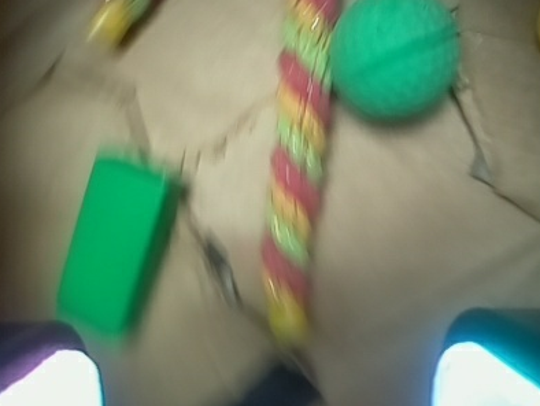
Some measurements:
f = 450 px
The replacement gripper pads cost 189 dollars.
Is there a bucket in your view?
No, I don't see one.

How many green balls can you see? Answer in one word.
One

is the green ball seen at (394, 54) more distant from the lens than the green block seen at (117, 246)
Reply YES or NO.
NO.

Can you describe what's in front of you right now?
I see a beige surface with dark, crack-like lines, and a twisted stick striped in pink, yellow and green runs down the middle. A green ball sits beside it near the top, and a green block lies to the left. The view is somewhat blurry, and bright glowing lights show in both bottom corners.

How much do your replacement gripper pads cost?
They cost 189 dollars.

